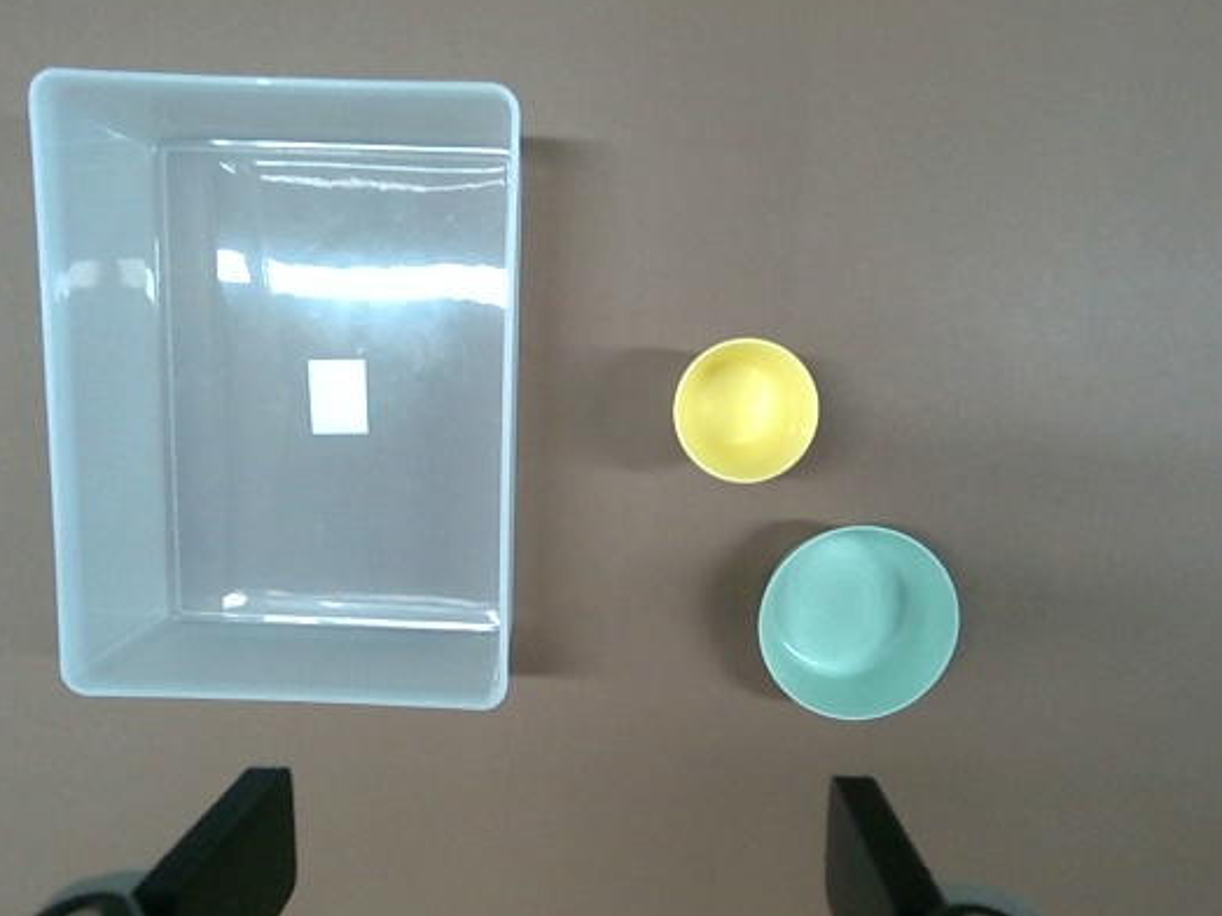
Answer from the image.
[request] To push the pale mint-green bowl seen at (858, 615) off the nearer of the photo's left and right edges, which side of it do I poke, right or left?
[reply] left
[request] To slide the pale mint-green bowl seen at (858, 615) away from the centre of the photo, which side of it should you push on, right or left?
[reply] left
